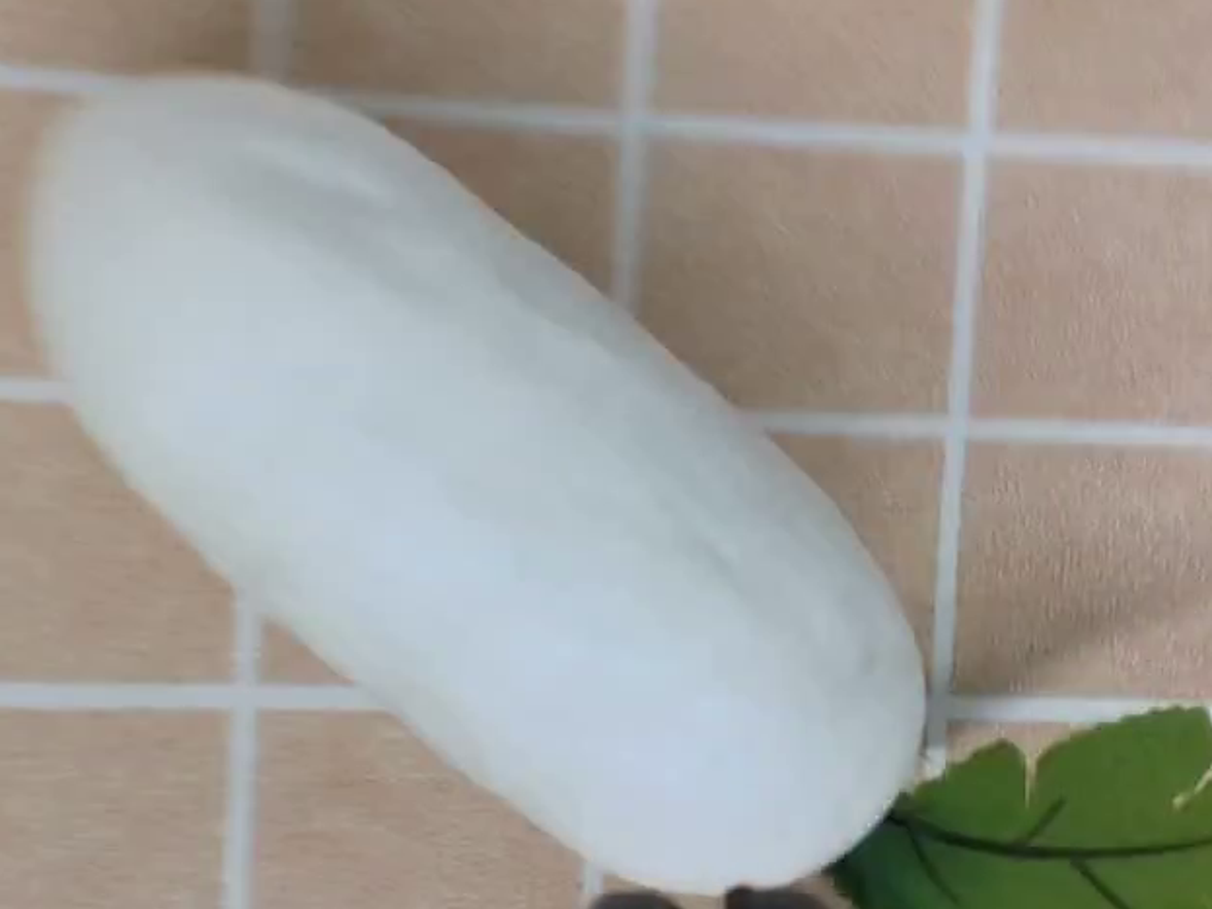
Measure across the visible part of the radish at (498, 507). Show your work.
Real size ~ 12.3 cm
Edges: (41, 148), (885, 810)
Size in the image = sqrt((885 - 41)**2 + (810 - 148)**2) = 1073 px
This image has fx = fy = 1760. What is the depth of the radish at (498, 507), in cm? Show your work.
Depth = focal length * real size / size in the image = 1760 * 12.3 / 1073 = 20.2 cm
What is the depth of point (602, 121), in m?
0.237
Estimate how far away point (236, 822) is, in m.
0.237
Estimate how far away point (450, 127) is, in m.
0.234
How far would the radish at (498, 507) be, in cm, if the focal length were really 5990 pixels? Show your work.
Depth = focal length * real size / size in the image = 5990 * 12.3 / 1073 = 68.7 cm
